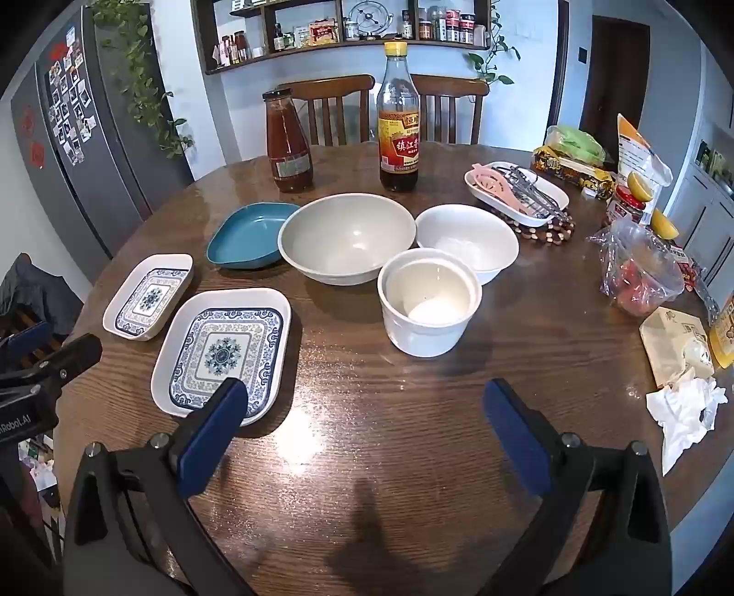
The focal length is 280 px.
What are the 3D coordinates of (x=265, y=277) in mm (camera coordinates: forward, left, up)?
(323, 123, 28)

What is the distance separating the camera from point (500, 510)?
5.98 inches

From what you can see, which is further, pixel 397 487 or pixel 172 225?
pixel 172 225

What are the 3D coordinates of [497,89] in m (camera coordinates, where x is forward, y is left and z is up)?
(0.998, -0.639, 1.050)

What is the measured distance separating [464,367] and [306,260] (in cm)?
19.4

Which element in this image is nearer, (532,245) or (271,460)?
(271,460)

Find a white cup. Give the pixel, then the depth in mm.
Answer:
(429,300), 269 mm

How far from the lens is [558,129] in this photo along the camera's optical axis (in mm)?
443

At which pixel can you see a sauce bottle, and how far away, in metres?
(289, 142), 0.390 metres

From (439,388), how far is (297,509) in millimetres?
153

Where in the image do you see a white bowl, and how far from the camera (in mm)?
[468, 241], 325 mm

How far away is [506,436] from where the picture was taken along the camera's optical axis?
0.083 meters

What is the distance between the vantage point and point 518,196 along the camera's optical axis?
0.350m

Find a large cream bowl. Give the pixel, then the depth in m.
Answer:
(345, 236), 0.334 m

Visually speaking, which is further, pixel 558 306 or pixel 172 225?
pixel 172 225

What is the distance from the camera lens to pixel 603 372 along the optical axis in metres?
0.212

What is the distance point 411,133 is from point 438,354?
0.310 meters

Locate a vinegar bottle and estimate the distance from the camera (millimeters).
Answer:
[399,119], 333 millimeters

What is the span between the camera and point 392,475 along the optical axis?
181 millimetres

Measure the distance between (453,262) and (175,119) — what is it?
1.522 metres

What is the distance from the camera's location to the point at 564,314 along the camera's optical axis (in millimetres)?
263

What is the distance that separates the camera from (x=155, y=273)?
0.347 m
